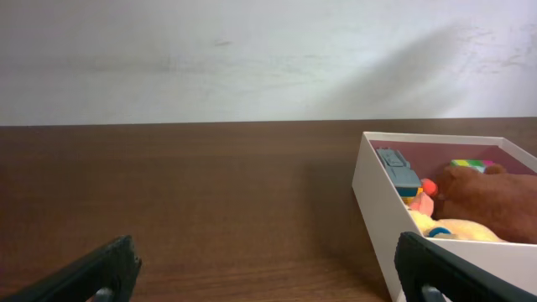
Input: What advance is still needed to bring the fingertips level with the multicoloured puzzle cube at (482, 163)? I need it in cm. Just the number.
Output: 25.9
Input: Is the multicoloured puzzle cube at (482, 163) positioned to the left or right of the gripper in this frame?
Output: right
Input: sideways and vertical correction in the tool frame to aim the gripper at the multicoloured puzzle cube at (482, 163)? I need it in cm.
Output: right: 29.5, then down: 10.7
